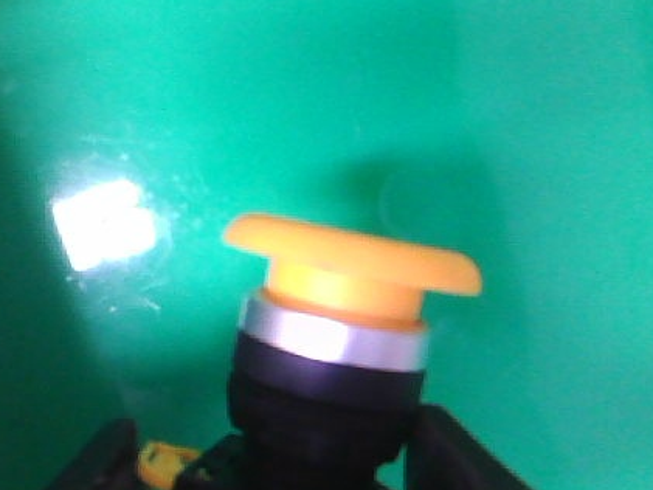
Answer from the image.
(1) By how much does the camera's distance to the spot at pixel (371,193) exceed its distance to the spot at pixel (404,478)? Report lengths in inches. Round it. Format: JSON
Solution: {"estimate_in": 3}
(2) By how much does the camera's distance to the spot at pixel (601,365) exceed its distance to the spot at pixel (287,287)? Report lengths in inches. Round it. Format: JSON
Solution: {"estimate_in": 3}
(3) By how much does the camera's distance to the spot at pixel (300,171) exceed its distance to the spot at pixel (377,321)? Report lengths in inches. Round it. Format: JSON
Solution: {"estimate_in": 2}
